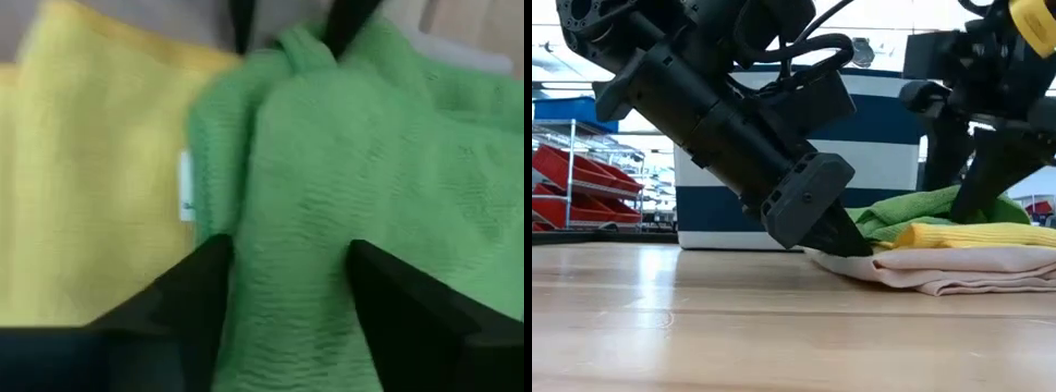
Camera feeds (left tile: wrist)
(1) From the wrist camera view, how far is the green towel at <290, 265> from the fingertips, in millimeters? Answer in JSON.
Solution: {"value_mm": 13}
